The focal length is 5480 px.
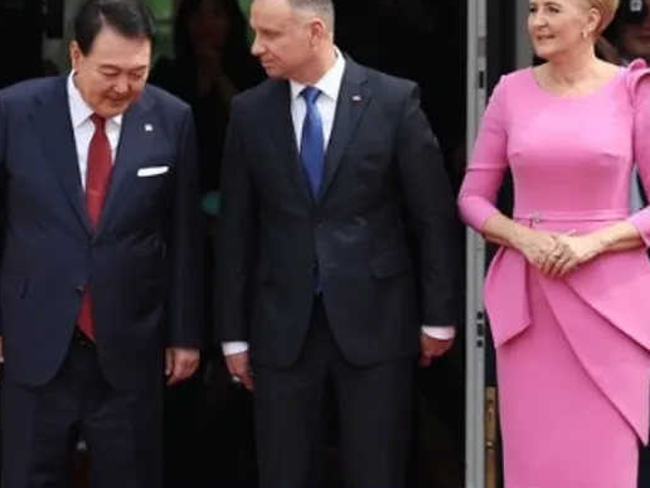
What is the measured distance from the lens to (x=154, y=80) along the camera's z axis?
21288mm

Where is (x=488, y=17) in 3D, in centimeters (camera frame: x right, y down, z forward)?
(51, -71, 1723)

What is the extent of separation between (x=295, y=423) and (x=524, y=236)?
753 mm

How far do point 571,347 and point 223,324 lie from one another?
2.90 feet

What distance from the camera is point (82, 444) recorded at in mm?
21884

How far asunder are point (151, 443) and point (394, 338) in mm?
672

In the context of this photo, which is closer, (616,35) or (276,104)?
(276,104)

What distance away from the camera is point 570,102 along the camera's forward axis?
1374 cm

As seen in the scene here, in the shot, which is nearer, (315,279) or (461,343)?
(315,279)

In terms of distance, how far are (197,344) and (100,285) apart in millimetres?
402

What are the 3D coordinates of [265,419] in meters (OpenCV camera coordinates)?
(-0.15, 0.44, 13.89)

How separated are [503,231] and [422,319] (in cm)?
34

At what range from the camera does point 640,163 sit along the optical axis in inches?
542

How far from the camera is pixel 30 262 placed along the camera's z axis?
13.8m

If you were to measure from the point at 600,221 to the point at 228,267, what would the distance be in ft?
3.17

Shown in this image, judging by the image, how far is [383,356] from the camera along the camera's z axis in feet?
45.2

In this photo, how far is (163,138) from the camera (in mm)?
13909

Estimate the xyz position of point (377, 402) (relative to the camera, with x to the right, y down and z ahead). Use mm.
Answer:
(132, 400, 13807)

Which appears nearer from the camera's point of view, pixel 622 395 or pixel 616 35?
pixel 622 395

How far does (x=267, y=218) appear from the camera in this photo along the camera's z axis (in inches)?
549

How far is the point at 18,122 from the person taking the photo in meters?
13.9
